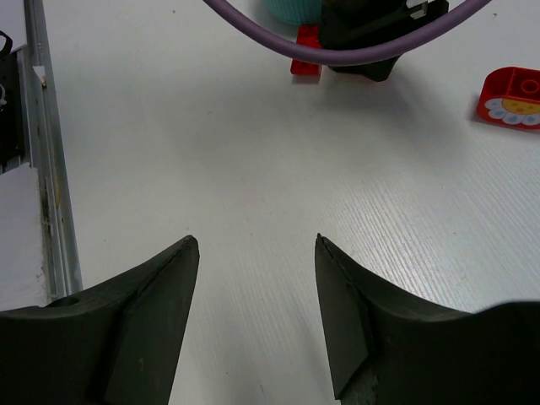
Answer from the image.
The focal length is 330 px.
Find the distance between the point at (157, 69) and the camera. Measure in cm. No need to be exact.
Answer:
45
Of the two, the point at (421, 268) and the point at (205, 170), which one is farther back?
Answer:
point at (205, 170)
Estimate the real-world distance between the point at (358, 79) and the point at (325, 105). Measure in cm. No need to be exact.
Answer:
5
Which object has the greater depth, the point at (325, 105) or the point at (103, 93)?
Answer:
point at (103, 93)
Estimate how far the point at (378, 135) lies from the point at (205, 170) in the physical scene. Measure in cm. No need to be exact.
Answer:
19
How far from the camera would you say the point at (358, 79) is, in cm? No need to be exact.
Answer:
36
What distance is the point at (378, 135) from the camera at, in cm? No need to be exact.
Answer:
34
